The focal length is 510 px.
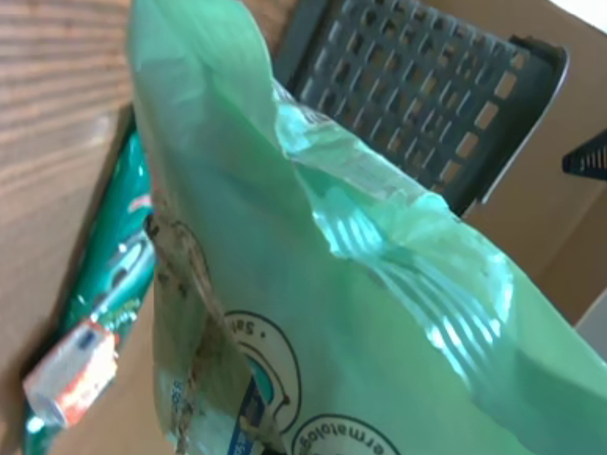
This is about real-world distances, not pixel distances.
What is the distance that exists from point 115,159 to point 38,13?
12.7cm

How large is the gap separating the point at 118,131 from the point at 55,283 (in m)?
0.101

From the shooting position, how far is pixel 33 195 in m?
0.239

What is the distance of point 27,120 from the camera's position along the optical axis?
0.206m

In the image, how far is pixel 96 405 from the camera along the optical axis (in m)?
0.628

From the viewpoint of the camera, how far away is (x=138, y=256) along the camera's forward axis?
0.374 meters

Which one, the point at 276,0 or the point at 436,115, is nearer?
the point at 276,0

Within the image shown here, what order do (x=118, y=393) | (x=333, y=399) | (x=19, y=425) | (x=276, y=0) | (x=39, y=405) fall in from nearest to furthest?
(x=333, y=399) < (x=39, y=405) < (x=19, y=425) < (x=276, y=0) < (x=118, y=393)

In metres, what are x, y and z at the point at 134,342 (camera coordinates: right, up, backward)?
(-0.207, -0.143, -0.636)

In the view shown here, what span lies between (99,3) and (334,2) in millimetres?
379

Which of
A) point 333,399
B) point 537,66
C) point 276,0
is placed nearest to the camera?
point 333,399

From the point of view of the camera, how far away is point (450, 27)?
0.533 metres

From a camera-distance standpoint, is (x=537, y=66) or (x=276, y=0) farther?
(x=537, y=66)

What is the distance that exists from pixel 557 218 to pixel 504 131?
1.753ft

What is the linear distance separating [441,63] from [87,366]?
431 mm

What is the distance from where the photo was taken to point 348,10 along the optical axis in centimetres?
54.0

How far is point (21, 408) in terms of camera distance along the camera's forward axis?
364mm

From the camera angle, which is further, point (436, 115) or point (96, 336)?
point (436, 115)

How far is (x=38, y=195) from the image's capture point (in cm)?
24.2

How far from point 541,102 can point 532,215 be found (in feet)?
1.744

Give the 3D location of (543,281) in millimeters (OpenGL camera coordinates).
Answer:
(493, -111, -1007)

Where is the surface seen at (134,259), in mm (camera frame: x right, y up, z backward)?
(-120, -23, -371)

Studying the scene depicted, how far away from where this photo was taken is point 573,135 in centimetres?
92.2
